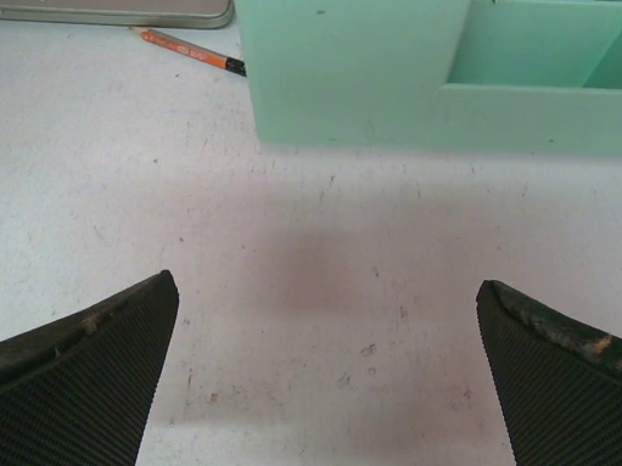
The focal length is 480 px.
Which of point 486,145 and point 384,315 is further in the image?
point 486,145

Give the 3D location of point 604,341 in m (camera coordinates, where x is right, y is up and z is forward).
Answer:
(0.058, -0.021, 0.093)

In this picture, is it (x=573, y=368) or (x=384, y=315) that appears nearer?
(x=573, y=368)

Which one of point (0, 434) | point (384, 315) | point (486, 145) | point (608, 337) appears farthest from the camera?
point (486, 145)

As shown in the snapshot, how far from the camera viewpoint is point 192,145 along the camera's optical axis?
0.24 meters

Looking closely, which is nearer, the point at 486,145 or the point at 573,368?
the point at 573,368

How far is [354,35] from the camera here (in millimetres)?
179

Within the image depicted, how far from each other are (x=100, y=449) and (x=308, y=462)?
0.09 m

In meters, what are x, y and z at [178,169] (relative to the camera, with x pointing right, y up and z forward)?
(-0.064, 0.031, 0.235)

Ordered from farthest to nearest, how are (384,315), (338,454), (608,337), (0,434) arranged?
(384,315) → (338,454) → (608,337) → (0,434)

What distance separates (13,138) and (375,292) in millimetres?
193

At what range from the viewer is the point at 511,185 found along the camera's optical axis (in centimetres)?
23.0

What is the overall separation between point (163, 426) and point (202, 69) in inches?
7.18

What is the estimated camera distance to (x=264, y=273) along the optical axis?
209 mm

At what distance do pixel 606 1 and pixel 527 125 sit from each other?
63mm

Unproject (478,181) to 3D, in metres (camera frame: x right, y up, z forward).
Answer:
(0.082, 0.025, 0.231)

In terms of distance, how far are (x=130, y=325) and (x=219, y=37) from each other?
207mm

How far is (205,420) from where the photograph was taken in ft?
0.59

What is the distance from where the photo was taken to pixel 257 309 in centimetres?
20.2

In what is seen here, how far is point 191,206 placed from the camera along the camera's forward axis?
0.23m

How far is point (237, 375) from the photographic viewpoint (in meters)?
0.19

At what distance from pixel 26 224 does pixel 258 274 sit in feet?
0.36

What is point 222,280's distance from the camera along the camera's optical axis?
8.18 inches
